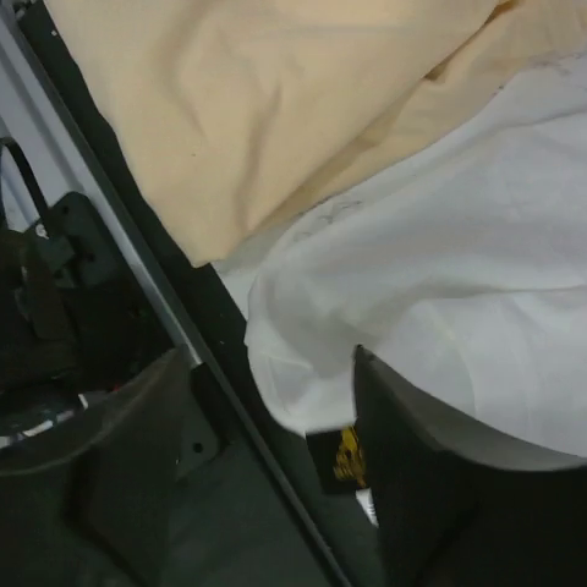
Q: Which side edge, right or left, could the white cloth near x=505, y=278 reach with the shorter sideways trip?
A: right
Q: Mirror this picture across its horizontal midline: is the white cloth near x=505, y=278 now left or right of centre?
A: right
